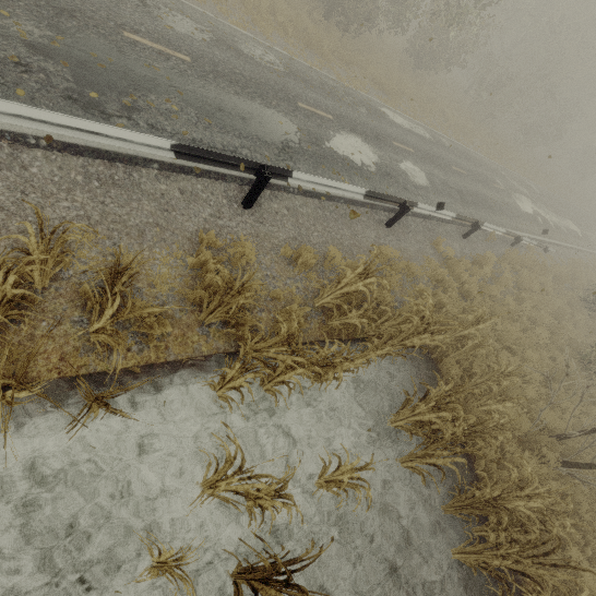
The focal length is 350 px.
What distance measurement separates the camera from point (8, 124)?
4.95 metres

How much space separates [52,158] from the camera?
5.22m

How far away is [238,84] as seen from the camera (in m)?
9.33

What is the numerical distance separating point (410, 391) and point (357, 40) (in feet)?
73.0

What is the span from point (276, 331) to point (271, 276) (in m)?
1.24

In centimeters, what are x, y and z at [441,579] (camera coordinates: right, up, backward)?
(229, -449, -565)

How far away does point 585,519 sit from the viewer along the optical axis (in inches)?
308

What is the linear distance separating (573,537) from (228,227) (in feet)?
31.2

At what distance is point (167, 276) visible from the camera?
523 cm

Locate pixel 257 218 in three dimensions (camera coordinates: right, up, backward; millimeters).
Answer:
(-866, 1661, -7295)

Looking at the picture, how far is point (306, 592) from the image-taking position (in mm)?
2928

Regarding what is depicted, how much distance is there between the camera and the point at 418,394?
25.2ft

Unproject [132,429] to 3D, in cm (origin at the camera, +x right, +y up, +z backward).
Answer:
(-211, -167, -438)

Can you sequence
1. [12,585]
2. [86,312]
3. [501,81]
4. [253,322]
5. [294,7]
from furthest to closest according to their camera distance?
1. [501,81]
2. [294,7]
3. [253,322]
4. [86,312]
5. [12,585]

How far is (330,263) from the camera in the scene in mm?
7536

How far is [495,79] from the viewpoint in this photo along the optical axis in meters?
29.2

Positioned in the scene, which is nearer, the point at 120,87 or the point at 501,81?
the point at 120,87

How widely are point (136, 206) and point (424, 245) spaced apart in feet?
28.9

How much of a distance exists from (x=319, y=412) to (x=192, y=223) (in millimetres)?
4010

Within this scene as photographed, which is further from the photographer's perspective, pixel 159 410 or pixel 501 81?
pixel 501 81

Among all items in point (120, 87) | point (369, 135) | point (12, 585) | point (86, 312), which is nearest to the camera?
point (12, 585)

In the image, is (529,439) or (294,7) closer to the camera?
(529,439)

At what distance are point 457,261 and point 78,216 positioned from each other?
10239 millimetres
